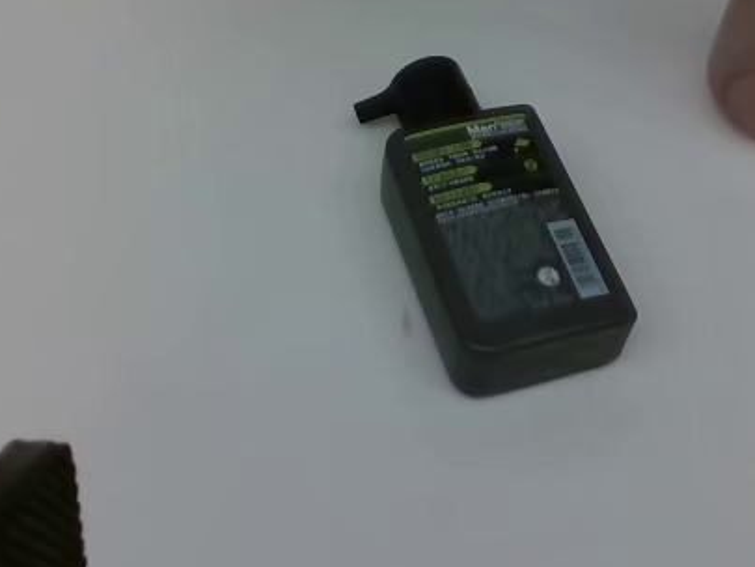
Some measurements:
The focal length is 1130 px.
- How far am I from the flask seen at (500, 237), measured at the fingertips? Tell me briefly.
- Straight-line range from the fingertips to the flask seen at (500, 237): 0.276 meters.
